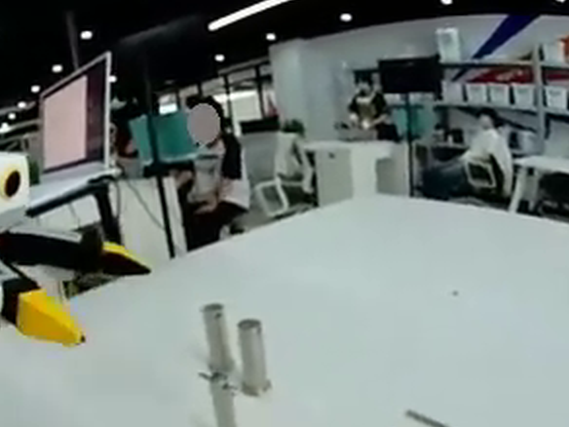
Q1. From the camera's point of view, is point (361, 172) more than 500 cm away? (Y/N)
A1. N

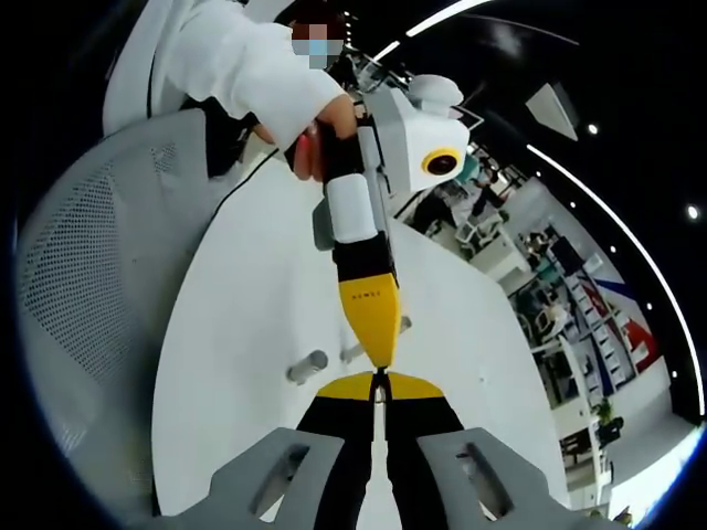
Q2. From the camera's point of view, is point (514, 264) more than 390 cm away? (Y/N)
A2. N

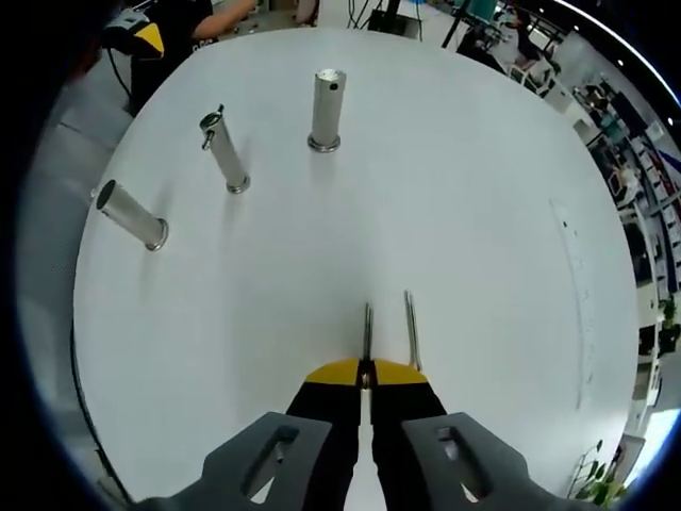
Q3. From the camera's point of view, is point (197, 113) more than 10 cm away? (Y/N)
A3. Y

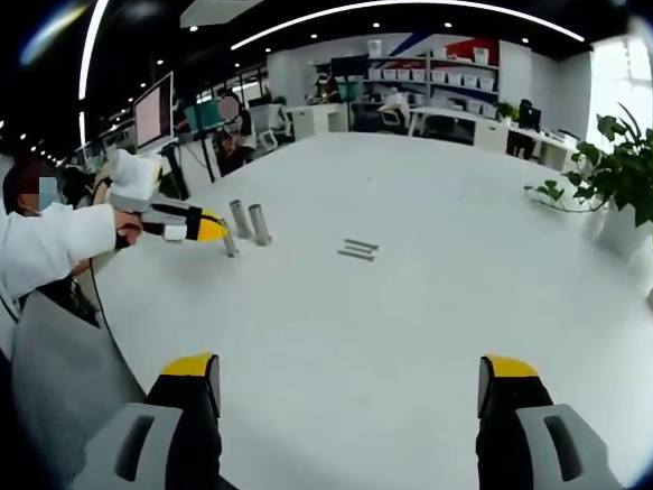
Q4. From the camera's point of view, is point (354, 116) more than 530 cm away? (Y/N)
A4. N

